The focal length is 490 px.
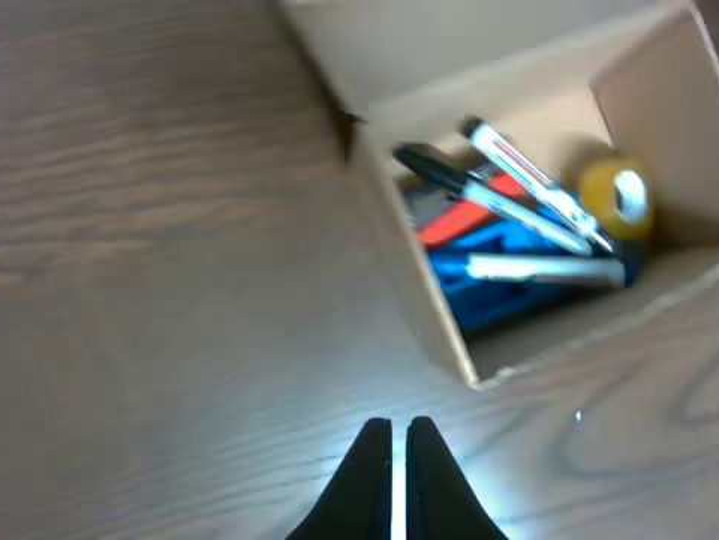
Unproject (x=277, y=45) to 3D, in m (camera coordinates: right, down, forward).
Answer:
(-0.053, -0.147, 0.322)

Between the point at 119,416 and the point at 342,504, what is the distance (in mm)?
288

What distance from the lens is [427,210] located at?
307 millimetres

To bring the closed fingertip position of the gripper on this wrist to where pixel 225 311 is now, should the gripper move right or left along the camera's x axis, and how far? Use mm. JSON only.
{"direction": "left", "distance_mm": 90}

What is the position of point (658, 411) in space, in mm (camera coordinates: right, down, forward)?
(215, 102, 333)

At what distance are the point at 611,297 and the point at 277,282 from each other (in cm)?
20.3

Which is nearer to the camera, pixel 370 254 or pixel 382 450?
pixel 382 450

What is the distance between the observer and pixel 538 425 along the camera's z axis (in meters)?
0.325

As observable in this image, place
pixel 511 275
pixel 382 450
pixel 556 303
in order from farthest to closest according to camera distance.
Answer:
pixel 556 303 > pixel 511 275 > pixel 382 450

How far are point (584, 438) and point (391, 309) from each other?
0.164 metres

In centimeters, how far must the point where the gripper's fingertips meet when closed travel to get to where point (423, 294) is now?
15.1

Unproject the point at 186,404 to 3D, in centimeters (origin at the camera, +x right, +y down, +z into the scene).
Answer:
(-10.6, 8.3, 30.8)

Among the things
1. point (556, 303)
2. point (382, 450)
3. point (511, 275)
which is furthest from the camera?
point (556, 303)

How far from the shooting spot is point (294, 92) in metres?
0.322

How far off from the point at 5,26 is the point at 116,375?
0.222 m

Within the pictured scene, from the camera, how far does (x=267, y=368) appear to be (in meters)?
0.313

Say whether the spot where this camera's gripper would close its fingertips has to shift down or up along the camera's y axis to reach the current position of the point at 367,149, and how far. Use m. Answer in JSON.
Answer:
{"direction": "up", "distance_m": 0.090}

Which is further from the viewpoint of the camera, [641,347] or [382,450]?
[641,347]

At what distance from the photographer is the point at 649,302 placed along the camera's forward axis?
23.8 cm

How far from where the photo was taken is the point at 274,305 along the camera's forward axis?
31.5cm

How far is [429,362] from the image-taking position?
1.053ft

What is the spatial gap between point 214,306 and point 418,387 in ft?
0.462

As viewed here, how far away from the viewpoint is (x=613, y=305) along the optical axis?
10.15 inches

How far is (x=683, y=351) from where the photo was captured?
336 mm

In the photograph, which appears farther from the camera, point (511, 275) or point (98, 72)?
point (98, 72)

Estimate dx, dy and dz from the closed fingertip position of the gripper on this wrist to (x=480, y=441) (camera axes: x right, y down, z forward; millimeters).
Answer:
(75, 82, 227)

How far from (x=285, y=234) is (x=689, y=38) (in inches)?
10.10
